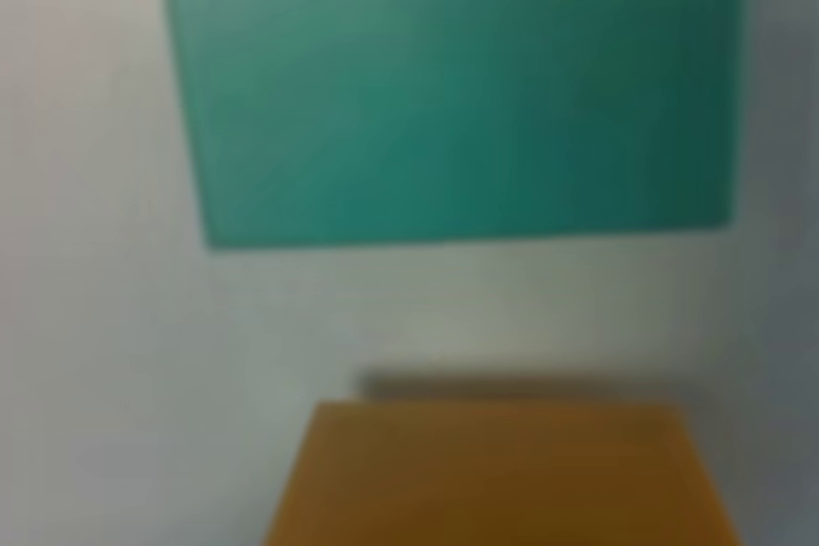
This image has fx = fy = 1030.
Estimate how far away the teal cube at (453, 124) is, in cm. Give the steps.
True size ≈ 6.9 cm
Edge pixels: (188, 124), (737, 124)
Size in the image = 737 - 188 = 549 px
Distance = focal length × true size / size in the image = 1030 × 6.9 / 549 = 12.9 cm
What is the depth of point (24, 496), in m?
0.151
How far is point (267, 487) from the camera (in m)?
0.151
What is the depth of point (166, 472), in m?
0.149
